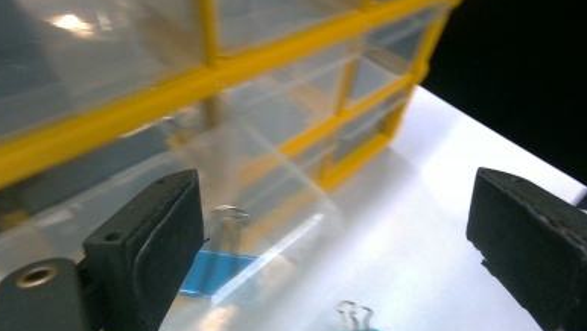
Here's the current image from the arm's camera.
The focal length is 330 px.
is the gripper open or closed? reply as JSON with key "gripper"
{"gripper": "open"}
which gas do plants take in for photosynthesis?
Carbon dioxide
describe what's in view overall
A small drawer organizer with clear drawers sits on a white surface, with one drawer pulled out and a clip inside it. Another clip with wire handles is partly visible at the bottom edge. Two dark gripper fingers frame the view, and the background at the upper right is black.
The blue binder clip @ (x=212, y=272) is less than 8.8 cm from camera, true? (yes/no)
no
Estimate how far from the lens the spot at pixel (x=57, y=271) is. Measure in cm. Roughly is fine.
roughly 6 cm
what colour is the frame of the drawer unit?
The frame is yellow.
